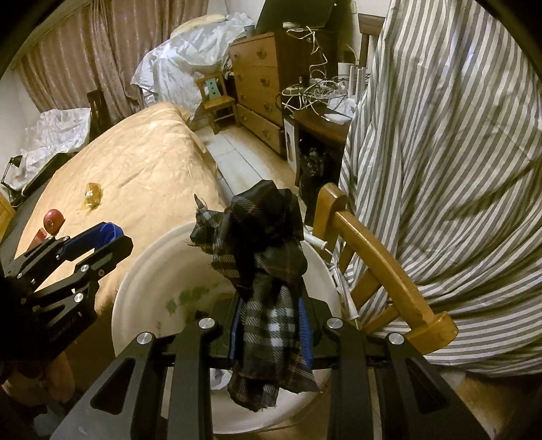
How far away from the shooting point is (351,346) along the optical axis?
61 mm

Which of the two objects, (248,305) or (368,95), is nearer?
(248,305)

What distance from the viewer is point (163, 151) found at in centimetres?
46.5

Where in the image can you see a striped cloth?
(457,152)

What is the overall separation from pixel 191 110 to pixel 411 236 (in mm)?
1944

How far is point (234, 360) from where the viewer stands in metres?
0.06

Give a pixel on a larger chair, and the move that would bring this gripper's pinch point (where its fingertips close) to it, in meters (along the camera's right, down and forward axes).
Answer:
(373, 261), offset (0.119, 0.001, 0.095)

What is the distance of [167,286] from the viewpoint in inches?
10.34

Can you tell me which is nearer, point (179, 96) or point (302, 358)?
point (302, 358)

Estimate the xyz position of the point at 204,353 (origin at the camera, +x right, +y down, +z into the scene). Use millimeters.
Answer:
(-24, 44, 61)

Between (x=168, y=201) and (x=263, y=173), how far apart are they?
3.093 feet

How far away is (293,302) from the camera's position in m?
0.09

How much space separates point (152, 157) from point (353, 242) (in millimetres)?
509

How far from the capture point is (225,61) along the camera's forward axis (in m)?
1.35

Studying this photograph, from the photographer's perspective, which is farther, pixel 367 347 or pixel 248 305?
pixel 248 305

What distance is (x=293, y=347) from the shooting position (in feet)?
0.25

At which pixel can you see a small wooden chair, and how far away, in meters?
[217, 98], 1.603 meters

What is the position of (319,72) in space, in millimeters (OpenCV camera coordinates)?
(235, -772, 783)

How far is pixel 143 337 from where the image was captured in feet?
0.20

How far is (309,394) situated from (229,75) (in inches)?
79.27
